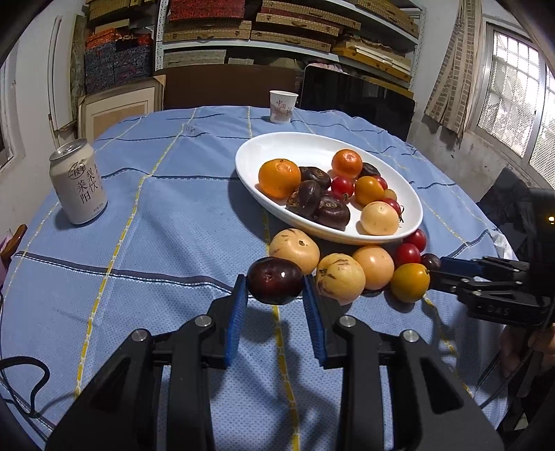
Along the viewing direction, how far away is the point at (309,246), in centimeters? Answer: 16.7 centimeters
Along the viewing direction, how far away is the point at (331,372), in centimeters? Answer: 11.9 centimeters
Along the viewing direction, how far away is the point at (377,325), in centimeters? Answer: 14.9 centimeters
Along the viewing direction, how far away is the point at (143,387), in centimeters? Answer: 4.3 centimeters
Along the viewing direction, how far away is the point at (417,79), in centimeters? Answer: 119.4 centimeters
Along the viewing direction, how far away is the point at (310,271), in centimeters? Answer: 16.2 centimeters
